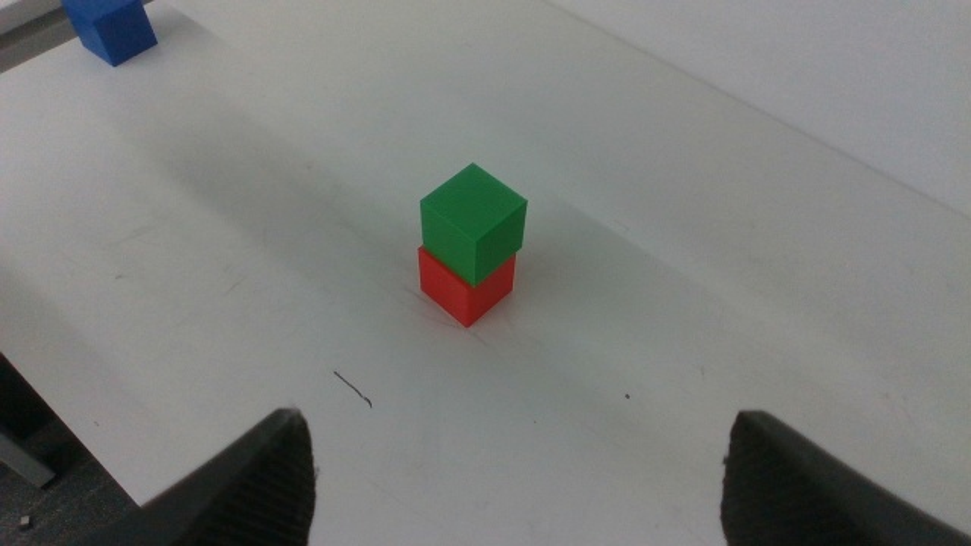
The small matte bright-red cube at 466,293 sits 36 cm from the gripper's fingertips.
